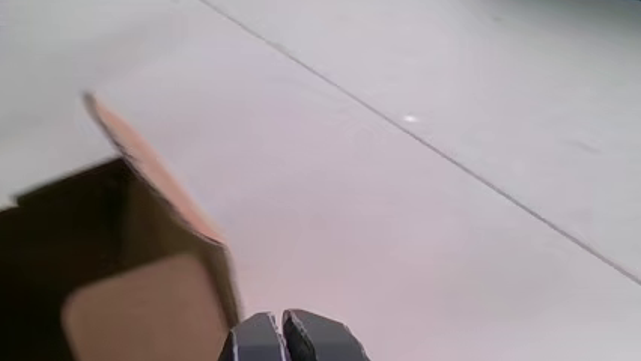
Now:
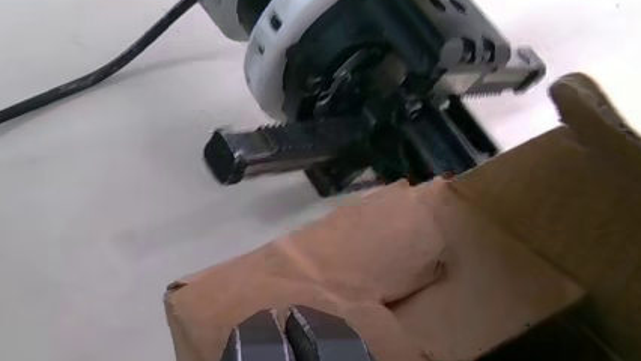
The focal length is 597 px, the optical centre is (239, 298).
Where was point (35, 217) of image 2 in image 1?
out of view
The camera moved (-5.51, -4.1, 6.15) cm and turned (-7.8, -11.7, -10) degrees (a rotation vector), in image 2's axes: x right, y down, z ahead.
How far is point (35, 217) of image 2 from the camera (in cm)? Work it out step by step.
Same point in image 1: out of view, so can't triangulate
Depth by eye ≈ 22.4 cm
